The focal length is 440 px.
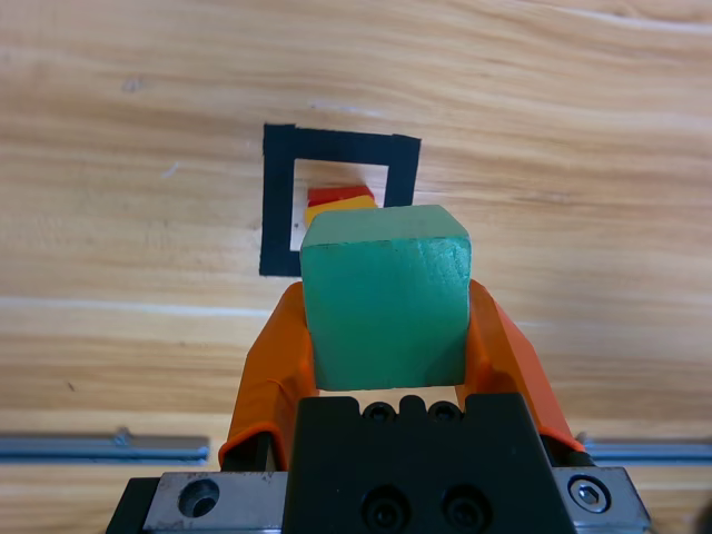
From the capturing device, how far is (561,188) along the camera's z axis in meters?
0.312

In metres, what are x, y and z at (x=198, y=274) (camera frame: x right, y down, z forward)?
(-0.109, 0.003, 0.306)

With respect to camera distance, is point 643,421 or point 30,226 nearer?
point 30,226

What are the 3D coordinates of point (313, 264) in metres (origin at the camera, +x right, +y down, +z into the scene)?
(-0.011, -0.002, 0.111)

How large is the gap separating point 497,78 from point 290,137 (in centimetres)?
13.9

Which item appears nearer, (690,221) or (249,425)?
(249,425)

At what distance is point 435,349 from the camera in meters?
0.119

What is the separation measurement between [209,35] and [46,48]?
0.308 feet

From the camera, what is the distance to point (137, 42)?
255 mm

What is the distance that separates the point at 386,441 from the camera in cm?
7.3

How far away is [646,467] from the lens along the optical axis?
41.4 cm

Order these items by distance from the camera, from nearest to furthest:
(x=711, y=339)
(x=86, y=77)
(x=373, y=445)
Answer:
(x=373, y=445)
(x=86, y=77)
(x=711, y=339)

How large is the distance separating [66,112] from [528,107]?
0.294m

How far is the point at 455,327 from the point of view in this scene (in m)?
0.117

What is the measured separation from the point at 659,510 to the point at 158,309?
1.667 feet

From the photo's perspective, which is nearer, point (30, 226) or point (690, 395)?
point (30, 226)

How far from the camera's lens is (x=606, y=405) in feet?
1.258

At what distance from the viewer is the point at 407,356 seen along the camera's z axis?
0.119 metres

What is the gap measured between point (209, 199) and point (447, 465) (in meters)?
0.259

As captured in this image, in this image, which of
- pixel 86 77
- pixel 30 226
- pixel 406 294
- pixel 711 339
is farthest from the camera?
pixel 711 339

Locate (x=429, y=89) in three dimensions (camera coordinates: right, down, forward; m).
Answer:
(0.048, -0.116, 0.280)

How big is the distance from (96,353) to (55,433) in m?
0.081

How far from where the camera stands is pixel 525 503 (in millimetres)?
62
